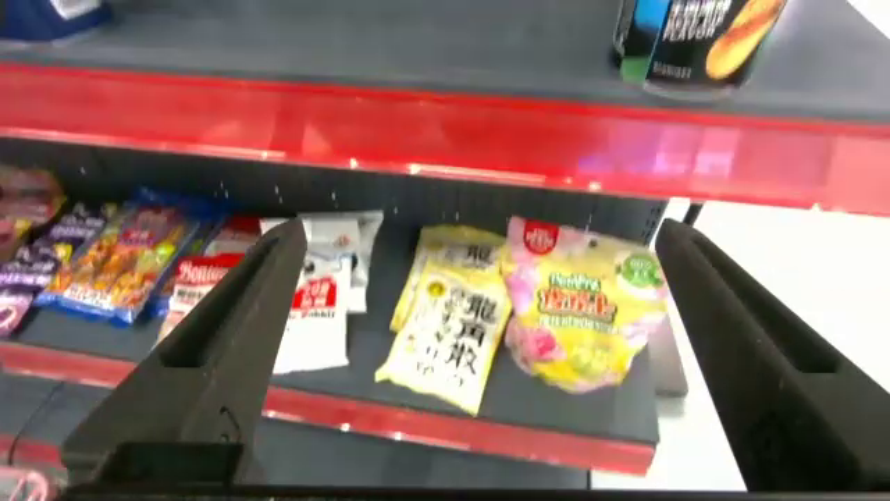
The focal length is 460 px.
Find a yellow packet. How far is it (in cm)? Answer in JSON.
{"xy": [447, 341], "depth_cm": 58.3}
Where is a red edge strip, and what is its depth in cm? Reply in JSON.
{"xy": [409, 425], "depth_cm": 56.9}
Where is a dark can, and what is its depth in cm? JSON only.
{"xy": [687, 41], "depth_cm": 18.7}
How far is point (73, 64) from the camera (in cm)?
23.6
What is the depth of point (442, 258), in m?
0.678
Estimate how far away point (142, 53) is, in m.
0.243
